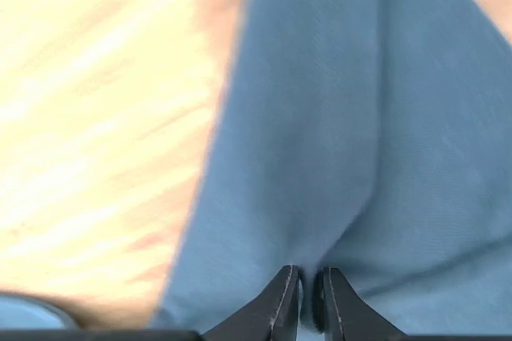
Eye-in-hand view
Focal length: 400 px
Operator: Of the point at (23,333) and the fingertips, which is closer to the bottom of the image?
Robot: the point at (23,333)
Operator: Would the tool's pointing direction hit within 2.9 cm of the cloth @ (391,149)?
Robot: no
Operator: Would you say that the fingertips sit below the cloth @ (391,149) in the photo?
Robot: yes
